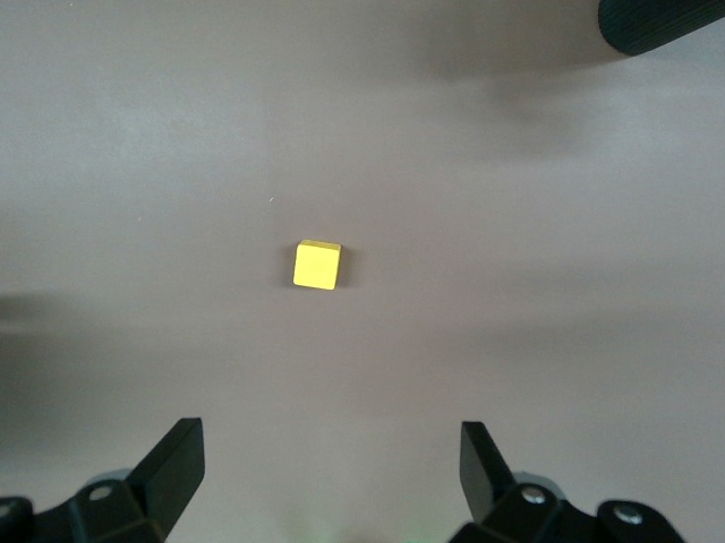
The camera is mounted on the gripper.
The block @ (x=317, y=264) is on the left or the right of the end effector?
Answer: Left.
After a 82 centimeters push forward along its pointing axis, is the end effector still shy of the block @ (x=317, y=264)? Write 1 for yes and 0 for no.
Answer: 0
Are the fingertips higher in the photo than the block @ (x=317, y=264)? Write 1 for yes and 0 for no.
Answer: 0.
